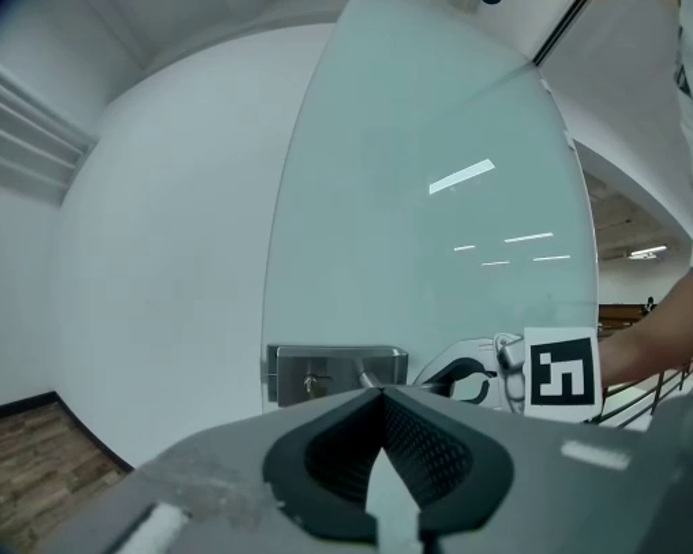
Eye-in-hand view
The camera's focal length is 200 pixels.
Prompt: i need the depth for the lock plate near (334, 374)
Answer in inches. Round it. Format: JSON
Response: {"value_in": 10}

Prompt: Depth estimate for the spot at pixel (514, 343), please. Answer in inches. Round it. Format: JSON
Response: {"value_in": 6}

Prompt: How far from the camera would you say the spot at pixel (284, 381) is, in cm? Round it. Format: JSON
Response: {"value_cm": 25}

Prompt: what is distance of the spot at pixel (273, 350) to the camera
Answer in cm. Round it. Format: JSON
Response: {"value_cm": 26}

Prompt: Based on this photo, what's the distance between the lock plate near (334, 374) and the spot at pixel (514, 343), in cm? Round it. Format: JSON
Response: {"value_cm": 21}

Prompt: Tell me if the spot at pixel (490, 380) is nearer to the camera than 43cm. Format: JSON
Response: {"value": true}

